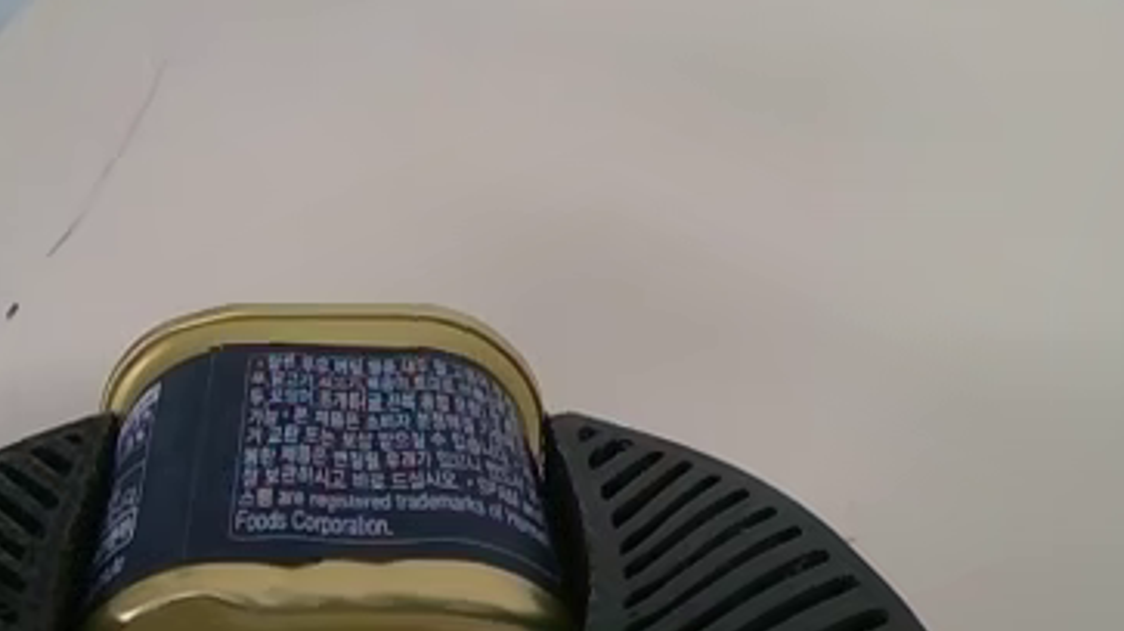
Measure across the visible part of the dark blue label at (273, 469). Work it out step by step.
Actual span ~ 3.8 cm
Edge pixels: (112, 474), (533, 463)
Apparent span = sqrt((533 - 112)**2 + (474 - 463)**2) = 421 px
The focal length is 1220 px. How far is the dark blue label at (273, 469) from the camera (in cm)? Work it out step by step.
Distance = focal length * actual span / apparent span = 1220 * 3.8 / 421 = 11.0 cm
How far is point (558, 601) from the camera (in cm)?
10.1
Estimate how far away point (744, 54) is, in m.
0.395
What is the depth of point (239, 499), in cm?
10.2
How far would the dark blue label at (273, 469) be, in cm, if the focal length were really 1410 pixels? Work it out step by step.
Distance = focal length * actual span / apparent span = 1410 * 3.8 / 421 = 12.7 cm
